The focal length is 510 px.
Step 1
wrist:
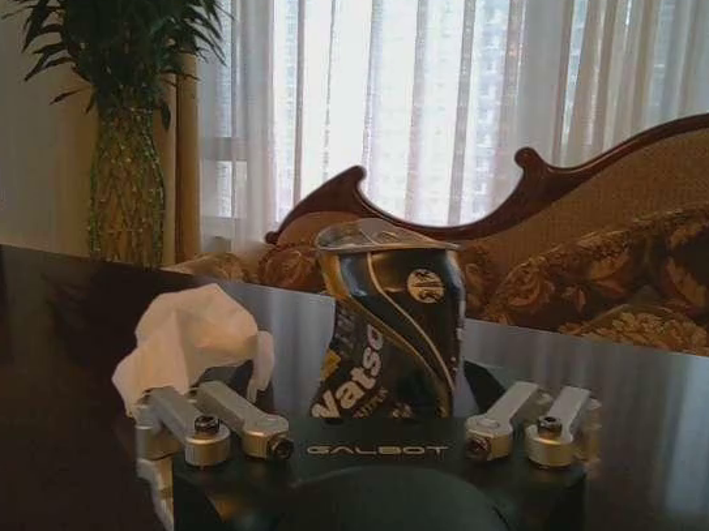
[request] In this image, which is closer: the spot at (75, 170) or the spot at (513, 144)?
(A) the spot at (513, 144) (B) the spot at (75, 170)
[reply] (A) the spot at (513, 144)
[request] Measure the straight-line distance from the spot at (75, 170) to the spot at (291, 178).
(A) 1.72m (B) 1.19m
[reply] (B) 1.19m
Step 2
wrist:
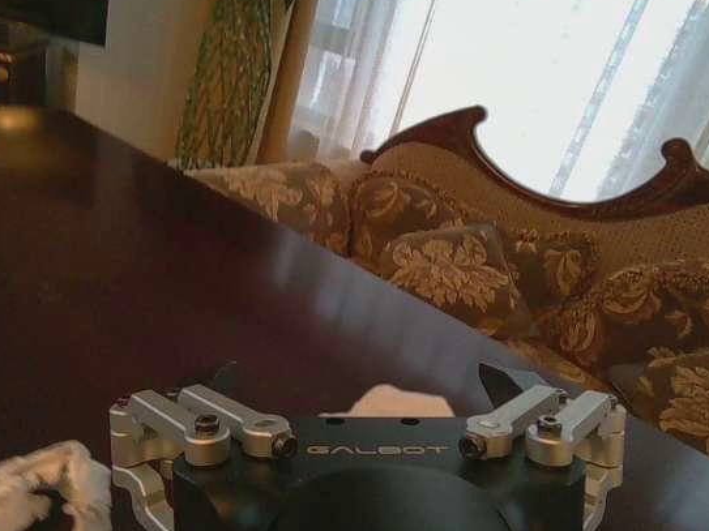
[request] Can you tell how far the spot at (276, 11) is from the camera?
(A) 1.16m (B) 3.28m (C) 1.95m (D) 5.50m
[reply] (C) 1.95m
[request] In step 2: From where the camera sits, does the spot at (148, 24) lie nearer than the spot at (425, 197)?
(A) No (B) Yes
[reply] (A) No
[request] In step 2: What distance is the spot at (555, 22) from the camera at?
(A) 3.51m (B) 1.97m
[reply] (B) 1.97m
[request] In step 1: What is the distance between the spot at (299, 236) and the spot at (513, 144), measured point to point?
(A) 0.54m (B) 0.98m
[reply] (B) 0.98m
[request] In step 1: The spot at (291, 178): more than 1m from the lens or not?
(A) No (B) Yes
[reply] (B) Yes
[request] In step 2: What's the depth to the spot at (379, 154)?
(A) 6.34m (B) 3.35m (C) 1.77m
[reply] (C) 1.77m
